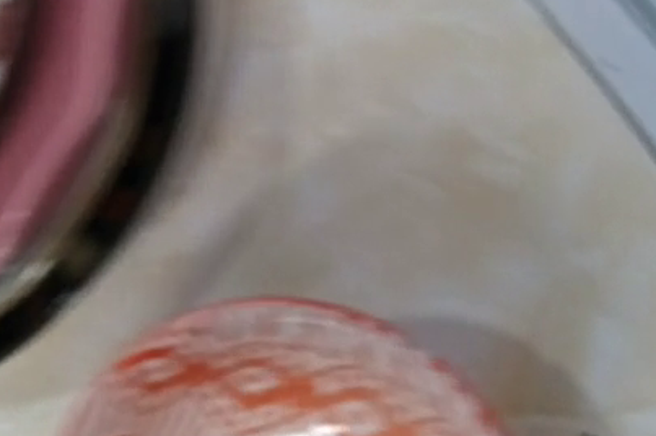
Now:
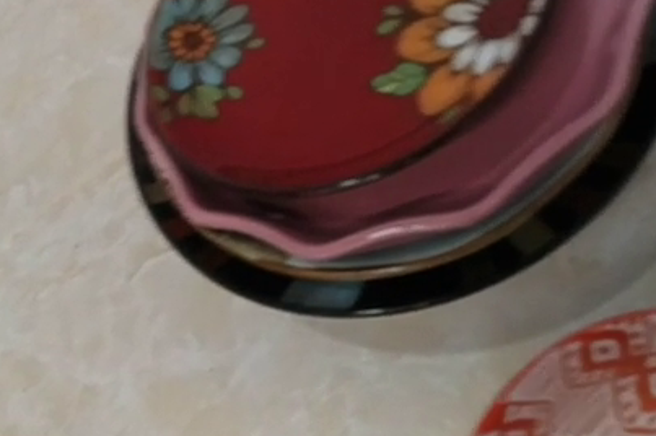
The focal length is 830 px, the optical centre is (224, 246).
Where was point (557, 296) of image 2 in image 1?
[158, 302]
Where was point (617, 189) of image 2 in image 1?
[153, 183]
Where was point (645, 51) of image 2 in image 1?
[161, 23]
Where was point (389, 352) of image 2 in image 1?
[17, 404]
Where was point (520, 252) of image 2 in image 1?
[71, 280]
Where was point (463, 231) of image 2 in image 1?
out of view
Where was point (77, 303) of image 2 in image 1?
out of view
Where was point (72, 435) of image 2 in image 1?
out of view
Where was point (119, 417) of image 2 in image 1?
out of view
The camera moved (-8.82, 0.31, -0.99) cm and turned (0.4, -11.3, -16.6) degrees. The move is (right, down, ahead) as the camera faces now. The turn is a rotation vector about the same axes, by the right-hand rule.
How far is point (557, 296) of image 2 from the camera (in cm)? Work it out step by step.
Match in image 1: (158, 302)
Lens distortion: too large to triangulate
Depth ≈ 27.1 cm
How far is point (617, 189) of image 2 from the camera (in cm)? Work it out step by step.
Match in image 1: (153, 183)
Lens distortion: too large to triangulate
Depth ≈ 23.5 cm
